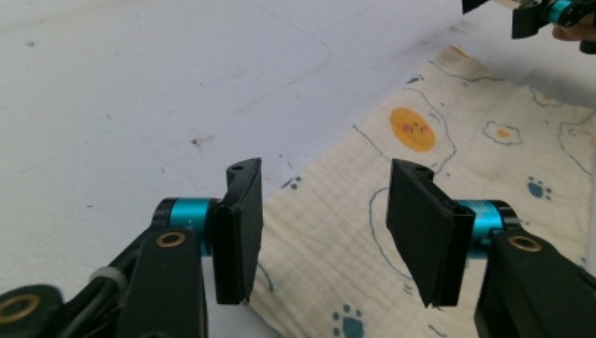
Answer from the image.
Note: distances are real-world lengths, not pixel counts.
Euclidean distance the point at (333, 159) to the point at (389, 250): 7 cm.
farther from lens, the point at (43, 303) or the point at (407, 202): The point at (407, 202).
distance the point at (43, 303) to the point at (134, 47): 25 cm.
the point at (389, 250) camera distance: 17 cm.
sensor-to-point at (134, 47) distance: 25 cm.
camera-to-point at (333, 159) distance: 21 cm.
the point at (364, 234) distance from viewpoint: 17 cm.
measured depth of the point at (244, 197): 8 cm.
